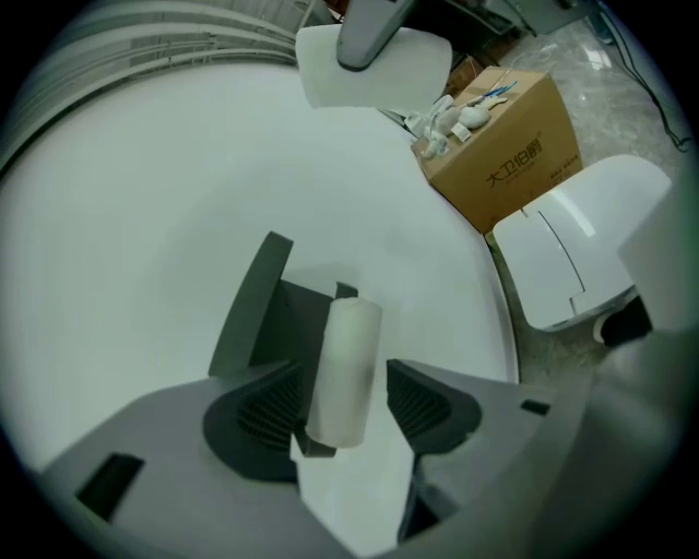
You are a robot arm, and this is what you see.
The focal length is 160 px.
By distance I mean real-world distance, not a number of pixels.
dist the spot at <317, 226> to the spot at <488, 301> ... 631 mm.
the spot at <471, 361> z-depth ... 328 mm.
the spot at <380, 404> z-depth ... 195 mm.
far object the spot at <285, 280> vs the spot at <375, 150> ... The spot at <375, 150>.
the spot at <488, 301> camera depth ... 495 mm.
